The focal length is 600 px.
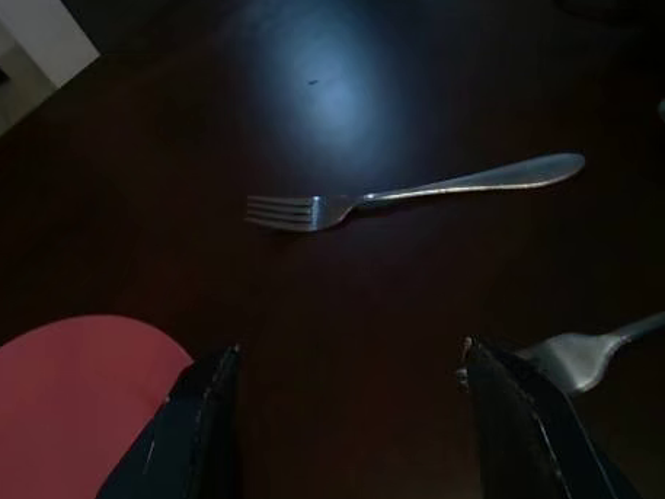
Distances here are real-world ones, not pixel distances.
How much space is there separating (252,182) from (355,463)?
0.618 feet

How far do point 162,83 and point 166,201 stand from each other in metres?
0.144

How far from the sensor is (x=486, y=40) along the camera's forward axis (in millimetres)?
365

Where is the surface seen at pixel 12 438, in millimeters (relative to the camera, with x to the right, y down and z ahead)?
(-171, 101, 299)

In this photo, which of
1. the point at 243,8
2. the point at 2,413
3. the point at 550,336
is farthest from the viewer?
the point at 243,8

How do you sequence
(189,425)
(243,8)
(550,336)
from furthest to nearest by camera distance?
(243,8) → (550,336) → (189,425)

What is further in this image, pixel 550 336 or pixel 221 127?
pixel 221 127

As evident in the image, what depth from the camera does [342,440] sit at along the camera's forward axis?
9.27 inches

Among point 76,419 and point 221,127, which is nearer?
point 76,419

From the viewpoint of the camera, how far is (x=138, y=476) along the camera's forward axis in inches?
2.77

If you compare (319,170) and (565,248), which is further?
(319,170)

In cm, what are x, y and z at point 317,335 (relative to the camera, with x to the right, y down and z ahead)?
(-0.7, 4.0, 27.2)

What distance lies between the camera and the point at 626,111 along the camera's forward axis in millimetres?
292

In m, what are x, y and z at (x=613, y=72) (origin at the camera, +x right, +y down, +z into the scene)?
(0.141, -0.089, 0.310)

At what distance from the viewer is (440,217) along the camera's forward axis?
11.43 inches

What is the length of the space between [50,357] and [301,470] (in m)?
0.171

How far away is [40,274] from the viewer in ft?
1.230

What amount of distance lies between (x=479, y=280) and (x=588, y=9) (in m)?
0.185

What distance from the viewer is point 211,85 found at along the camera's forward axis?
447 mm

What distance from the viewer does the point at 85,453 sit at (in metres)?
0.279

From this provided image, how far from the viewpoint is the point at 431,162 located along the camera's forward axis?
0.316 metres

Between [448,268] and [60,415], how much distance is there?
0.213 m

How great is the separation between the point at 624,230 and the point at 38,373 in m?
0.302
